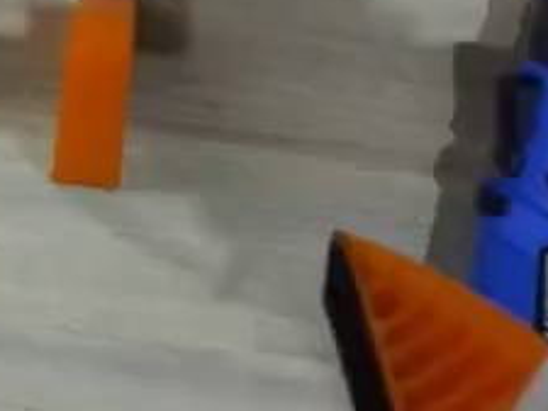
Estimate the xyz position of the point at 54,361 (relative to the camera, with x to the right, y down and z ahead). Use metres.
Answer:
(-0.093, 0.067, 0.369)

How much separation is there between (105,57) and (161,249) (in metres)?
0.11

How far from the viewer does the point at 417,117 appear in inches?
13.52

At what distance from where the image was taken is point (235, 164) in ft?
1.12

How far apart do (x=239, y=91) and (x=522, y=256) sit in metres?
0.11

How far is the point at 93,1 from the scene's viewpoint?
28.5 centimetres

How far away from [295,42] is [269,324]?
4.64 inches

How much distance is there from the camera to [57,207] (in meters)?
0.34

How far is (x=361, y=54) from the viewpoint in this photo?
330mm

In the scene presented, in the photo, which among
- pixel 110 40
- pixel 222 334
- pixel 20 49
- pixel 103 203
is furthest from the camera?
pixel 222 334

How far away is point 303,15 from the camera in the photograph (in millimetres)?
322

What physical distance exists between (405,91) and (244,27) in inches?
2.49

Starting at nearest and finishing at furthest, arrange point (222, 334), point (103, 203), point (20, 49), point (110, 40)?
point (110, 40) < point (20, 49) < point (103, 203) < point (222, 334)

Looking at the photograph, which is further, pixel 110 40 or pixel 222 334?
pixel 222 334

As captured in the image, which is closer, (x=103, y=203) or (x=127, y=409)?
(x=103, y=203)

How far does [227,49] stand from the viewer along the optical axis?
323 mm

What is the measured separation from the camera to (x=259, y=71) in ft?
1.08

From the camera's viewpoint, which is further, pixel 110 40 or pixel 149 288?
pixel 149 288

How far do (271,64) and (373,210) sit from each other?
0.07 metres

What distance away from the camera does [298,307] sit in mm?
372

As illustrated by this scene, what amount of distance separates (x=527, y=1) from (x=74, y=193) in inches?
6.87

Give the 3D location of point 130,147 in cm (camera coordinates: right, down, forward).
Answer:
(-5.4, -2.2, 33.3)

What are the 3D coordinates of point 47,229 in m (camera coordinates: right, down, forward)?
(-0.089, 0.010, 0.344)
